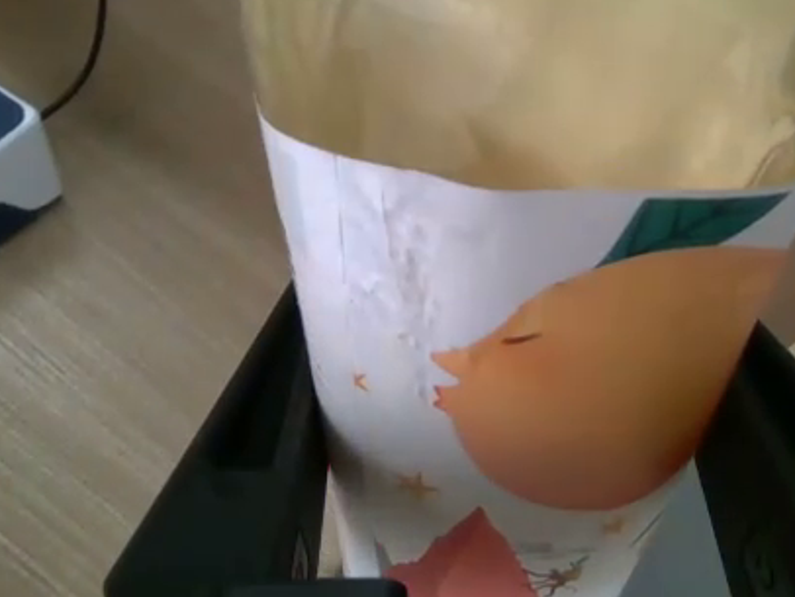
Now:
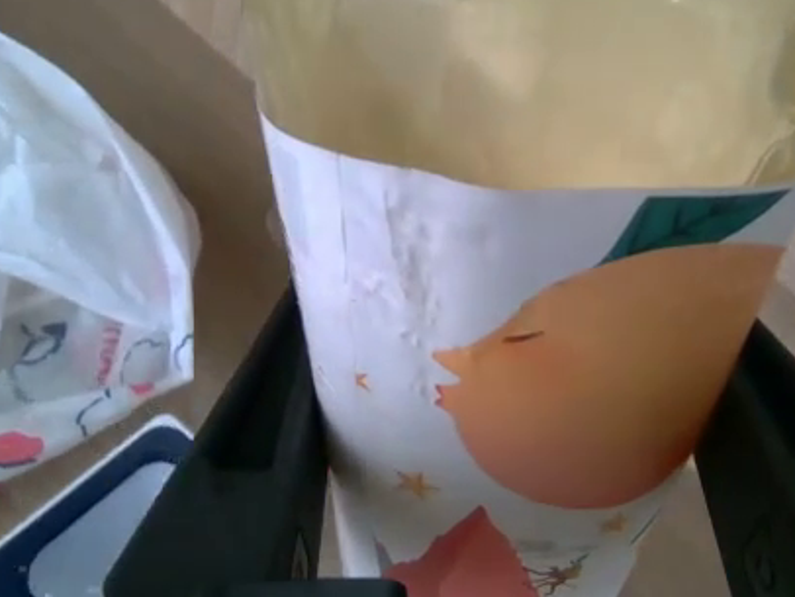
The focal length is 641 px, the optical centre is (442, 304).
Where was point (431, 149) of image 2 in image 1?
moved
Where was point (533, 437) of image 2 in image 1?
moved
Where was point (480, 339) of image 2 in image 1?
moved
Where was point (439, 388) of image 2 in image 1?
moved
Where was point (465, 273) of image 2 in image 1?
moved
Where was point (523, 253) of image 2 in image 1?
moved
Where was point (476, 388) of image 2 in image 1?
moved
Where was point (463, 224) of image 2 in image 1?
moved
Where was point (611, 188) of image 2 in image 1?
moved
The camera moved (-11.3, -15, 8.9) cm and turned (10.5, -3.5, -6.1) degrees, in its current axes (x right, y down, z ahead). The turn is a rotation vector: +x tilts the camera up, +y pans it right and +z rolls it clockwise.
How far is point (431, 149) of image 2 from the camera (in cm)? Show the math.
Same point in image 1: it moved, so can't triangulate
Depth ≈ 5.9 cm
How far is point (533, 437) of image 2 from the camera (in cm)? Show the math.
Same point in image 1: it moved, so can't triangulate
Depth ≈ 7.8 cm
